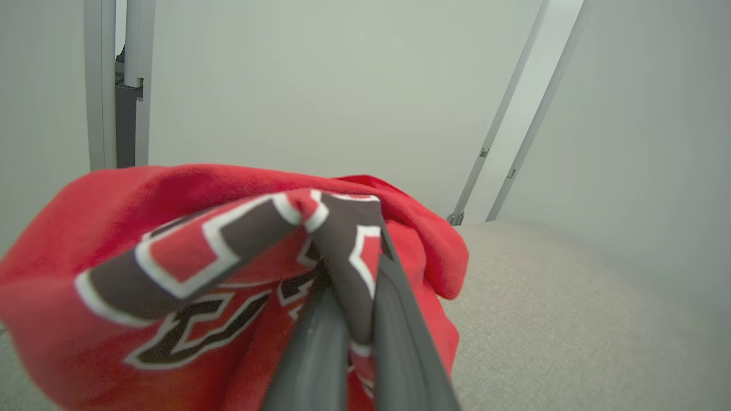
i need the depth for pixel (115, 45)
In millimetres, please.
364mm.
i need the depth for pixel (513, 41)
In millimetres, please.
921mm.
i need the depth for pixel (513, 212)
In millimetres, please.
1097mm.
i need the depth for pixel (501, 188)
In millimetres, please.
1133mm.
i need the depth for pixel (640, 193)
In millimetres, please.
739mm.
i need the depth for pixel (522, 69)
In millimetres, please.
990mm.
